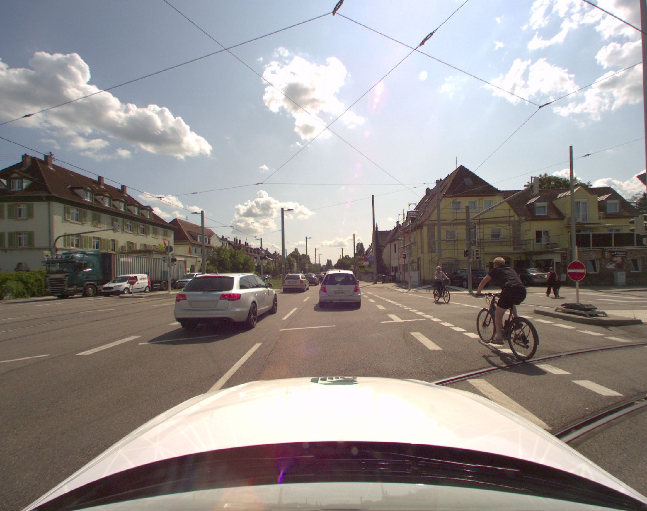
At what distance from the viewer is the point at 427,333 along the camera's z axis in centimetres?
657

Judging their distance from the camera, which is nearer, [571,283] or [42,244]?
[571,283]

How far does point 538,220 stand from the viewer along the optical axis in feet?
93.0

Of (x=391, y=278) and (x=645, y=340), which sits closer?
(x=645, y=340)

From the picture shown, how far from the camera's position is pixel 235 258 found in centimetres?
7081

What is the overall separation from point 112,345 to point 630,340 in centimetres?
1050

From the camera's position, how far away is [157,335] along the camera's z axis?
6532 millimetres

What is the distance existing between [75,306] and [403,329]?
16.8 meters

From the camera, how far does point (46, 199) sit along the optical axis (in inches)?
1221

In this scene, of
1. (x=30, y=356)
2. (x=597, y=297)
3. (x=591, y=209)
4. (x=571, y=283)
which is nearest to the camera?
(x=30, y=356)

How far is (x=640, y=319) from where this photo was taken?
24.5 ft

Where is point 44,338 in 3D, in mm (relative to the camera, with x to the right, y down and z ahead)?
(-6603, 1947, 6820)

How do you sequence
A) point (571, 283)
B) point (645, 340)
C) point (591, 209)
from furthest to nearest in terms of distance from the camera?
point (591, 209)
point (571, 283)
point (645, 340)

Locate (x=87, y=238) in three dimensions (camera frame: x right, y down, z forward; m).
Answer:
(-28.27, -1.92, 34.90)

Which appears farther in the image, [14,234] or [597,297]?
[14,234]

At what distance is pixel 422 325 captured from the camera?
24.5 feet

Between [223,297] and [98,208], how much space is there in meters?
40.4

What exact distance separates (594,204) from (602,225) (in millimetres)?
3687

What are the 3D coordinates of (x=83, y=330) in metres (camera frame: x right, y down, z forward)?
(-6.36, 1.98, 7.63)

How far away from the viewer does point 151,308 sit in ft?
41.5

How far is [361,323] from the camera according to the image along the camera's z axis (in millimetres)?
7794

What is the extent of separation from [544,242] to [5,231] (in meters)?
56.1

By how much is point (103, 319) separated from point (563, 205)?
37.5 metres
